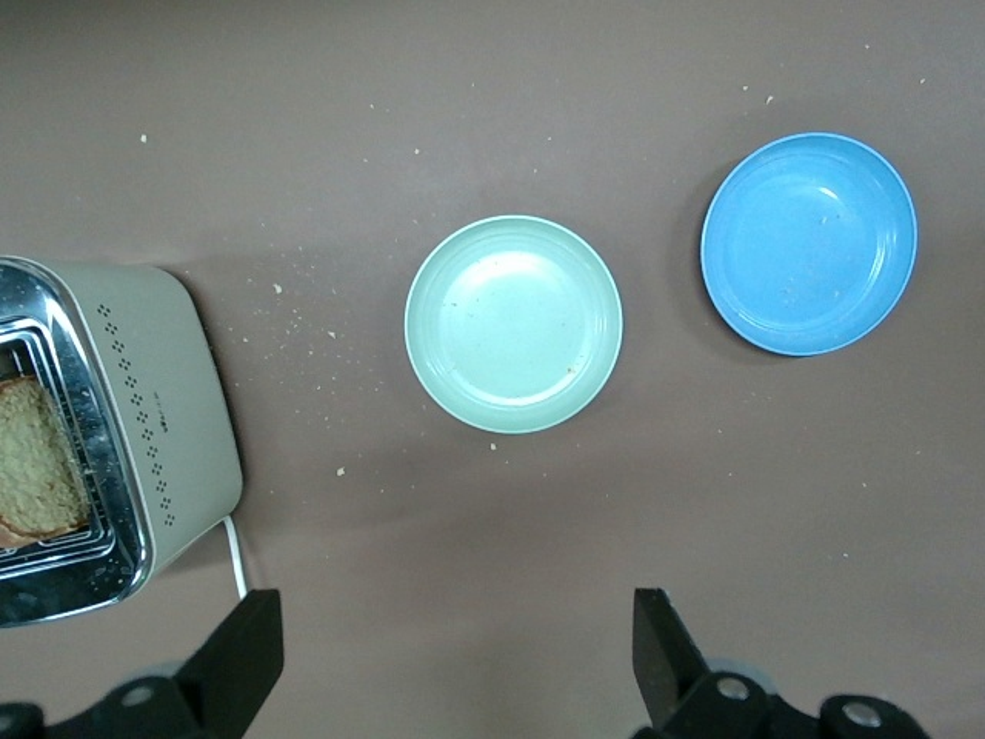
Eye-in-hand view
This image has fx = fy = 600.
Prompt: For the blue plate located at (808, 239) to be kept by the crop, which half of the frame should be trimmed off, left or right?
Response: left

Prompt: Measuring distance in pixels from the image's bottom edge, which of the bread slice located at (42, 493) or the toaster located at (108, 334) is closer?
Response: the bread slice

